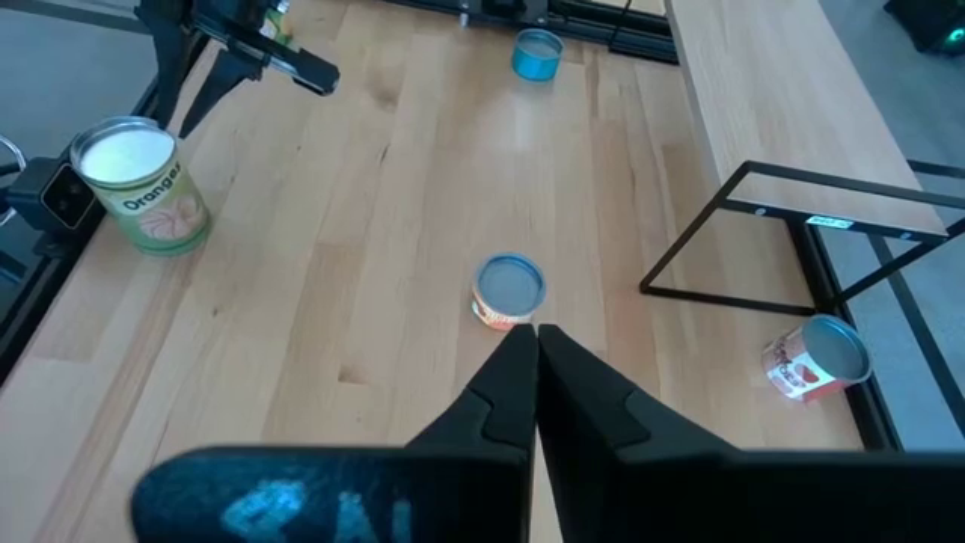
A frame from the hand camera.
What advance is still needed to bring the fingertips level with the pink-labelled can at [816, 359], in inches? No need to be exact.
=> Approx. 11in.
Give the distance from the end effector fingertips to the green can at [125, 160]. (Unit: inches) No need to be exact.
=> Approx. 15in.
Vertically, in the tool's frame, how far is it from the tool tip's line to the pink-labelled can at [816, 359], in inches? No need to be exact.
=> Down: 7in.
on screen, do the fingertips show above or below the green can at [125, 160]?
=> Below.
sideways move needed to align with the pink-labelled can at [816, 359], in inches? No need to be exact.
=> Right: 11in.
